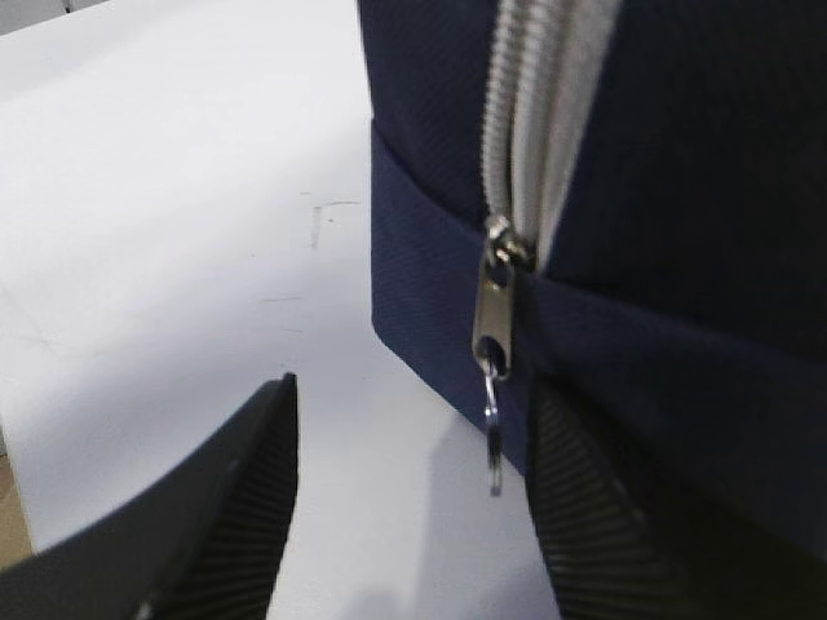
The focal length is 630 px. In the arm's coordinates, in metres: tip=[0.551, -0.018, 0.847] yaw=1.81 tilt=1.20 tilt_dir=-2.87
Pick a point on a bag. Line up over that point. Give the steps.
Bag: pixel (598, 258)
Where the gripper would land: (432, 558)
Offset right in the picture ≈ 0.031 m
Offset up in the picture ≈ 0.001 m
Picture right, in the arm's axes = (cos(yaw), sin(yaw)) = (cos(1.81), sin(1.81)) = (-0.237, 0.972)
Picture up, in the arm's axes = (-sin(yaw), cos(yaw)) = (-0.972, -0.237)
Move = offset right * picture right + offset up * picture up = 0.031 * (-0.237, 0.972) + 0.001 * (-0.972, -0.237) = (-0.008, 0.030) m
Target = tip + move = (0.551, -0.018) + (-0.008, 0.030) = (0.543, 0.012) m
Distance to move = sqrt((-0.008)^2 + 0.030^2) = 0.031 m
Lined up to begin with (within 0.02 m)? 0.031 >= 0.02, so no
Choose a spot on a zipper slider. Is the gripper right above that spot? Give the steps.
Zipper slider: pixel (504, 255)
Where the gripper would land: (432, 558)
Offset right in the picture ≈ 0.020 m
Offset up in the picture ≈ 0.013 m
Picture right, in the arm's axes = (cos(yaw), sin(yaw)) = (cos(1.81), sin(1.81)) = (-0.237, 0.972)
Picture up, in the arm's axes = (-sin(yaw), cos(yaw)) = (-0.972, -0.237)
Move = offset right * picture right + offset up * picture up = 0.020 * (-0.237, 0.972) + 0.013 * (-0.972, -0.237) = (-0.017, 0.016) m
Target = tip + move = (0.551, -0.018) + (-0.017, 0.016) = (0.534, -0.002) m
Distance to move = sqrt((-0.017)^2 + 0.016^2) = 0.023 m
Lined up (within 0.02 m)? 0.023 >= 0.02, so no
